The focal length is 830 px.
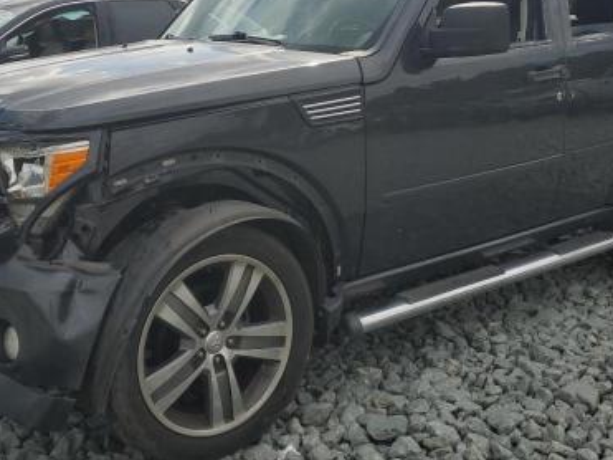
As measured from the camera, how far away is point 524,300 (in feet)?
15.3

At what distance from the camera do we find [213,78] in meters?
2.99

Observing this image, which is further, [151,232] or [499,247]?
[499,247]

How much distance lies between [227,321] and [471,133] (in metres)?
1.44

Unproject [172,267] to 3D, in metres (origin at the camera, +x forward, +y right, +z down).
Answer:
(2.74, -0.44, 0.12)

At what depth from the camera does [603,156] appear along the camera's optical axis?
442 centimetres

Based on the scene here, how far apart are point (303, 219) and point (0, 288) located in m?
1.14

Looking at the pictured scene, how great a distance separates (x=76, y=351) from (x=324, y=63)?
1.43 metres

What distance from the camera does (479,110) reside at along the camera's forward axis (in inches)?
146

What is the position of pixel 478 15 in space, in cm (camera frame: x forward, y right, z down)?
(327, 68, -84)

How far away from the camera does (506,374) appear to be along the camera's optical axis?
12.4 ft

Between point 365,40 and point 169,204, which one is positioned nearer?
point 169,204

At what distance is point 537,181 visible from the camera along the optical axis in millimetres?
4080

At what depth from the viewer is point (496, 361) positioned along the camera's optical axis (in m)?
3.92

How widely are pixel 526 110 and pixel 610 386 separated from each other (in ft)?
4.24

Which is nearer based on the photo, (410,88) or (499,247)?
(410,88)

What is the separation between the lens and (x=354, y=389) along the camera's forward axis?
143 inches

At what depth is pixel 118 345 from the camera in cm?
266

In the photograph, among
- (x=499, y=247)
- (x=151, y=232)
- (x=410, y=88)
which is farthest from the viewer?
(x=499, y=247)

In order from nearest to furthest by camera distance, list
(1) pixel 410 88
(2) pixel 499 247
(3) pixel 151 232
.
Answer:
(3) pixel 151 232
(1) pixel 410 88
(2) pixel 499 247

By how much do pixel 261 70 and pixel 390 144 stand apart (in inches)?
24.9

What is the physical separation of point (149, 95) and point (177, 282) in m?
0.64

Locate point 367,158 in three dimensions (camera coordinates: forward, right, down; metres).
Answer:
(3.32, 0.24, -0.29)
